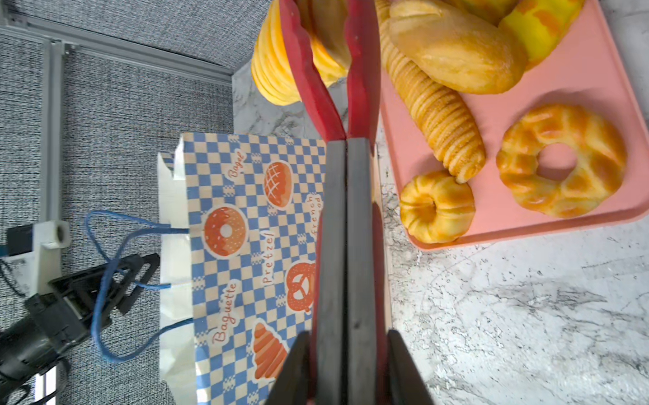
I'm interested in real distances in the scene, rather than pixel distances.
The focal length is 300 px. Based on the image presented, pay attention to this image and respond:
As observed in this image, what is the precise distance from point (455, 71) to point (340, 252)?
290 millimetres

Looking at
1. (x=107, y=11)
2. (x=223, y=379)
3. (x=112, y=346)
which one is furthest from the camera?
(x=112, y=346)

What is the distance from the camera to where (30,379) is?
1.246 feet

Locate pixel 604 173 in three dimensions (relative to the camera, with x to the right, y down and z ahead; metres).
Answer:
(0.245, -0.024, 0.243)

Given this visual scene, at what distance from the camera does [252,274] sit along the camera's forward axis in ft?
1.125

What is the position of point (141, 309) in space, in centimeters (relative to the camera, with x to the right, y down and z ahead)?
(-43.4, 23.5, 79.5)

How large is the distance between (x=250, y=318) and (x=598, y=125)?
37.5 cm

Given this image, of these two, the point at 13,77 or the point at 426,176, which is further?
the point at 13,77

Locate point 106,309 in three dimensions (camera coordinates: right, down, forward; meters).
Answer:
(-0.249, 0.114, 0.387)

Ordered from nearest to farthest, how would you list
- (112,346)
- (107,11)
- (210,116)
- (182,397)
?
(182,397) < (107,11) < (112,346) < (210,116)

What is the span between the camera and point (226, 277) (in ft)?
1.071

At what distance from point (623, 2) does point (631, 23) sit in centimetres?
2.0

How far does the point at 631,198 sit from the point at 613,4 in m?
0.170

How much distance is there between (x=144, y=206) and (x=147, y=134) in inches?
6.96

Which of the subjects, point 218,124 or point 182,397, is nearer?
point 182,397

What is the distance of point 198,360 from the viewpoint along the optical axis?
30.4 centimetres

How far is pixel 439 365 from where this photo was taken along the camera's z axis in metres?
0.412

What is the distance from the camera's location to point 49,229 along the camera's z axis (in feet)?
1.250

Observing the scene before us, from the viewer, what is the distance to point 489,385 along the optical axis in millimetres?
361

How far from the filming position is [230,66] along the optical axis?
93.4 centimetres

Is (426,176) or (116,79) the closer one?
(426,176)

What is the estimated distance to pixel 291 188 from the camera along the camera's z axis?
38.2cm

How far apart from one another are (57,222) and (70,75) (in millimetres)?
542
